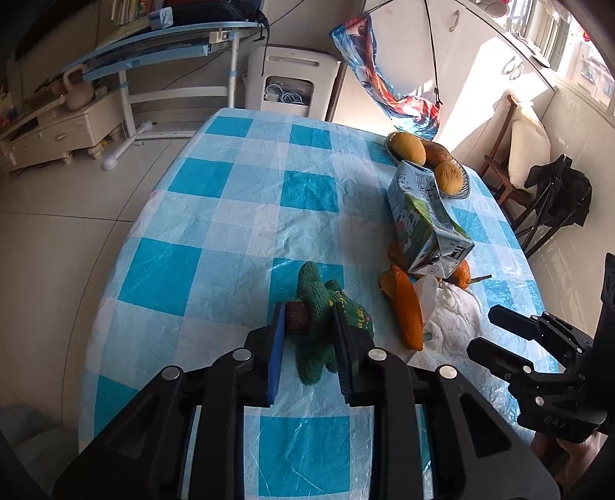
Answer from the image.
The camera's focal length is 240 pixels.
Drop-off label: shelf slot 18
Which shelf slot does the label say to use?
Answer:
Shelf slot 18
The tipped milk carton near (423, 223) — depth? A rough figure will do.
Answer:
around 154 mm
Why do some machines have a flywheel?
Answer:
A flywheel stores spinning energy and helps keep the machine's motion smooth.
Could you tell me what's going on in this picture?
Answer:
Black gripper jaws reach over a table towards a small green soft item, with a carton, some orange items and a bowl of round yellow-brown things off to the right.
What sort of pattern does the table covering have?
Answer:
It has a blue and white checked pattern.
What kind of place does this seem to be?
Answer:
It looks like a room in a home, with a cloth-covered table on a tiled floor.
